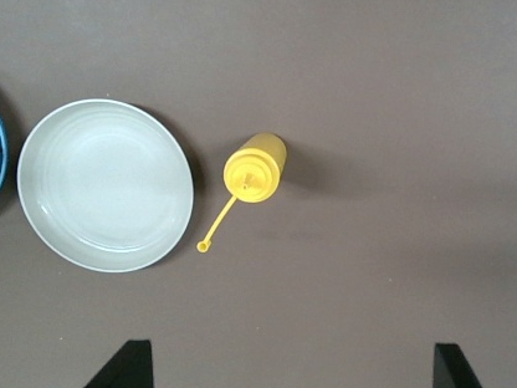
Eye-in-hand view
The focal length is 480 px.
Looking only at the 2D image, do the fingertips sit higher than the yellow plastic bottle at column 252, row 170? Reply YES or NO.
NO
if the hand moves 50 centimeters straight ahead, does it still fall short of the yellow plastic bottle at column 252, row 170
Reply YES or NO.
NO
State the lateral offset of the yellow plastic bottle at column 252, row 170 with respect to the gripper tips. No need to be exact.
2 inches to the left
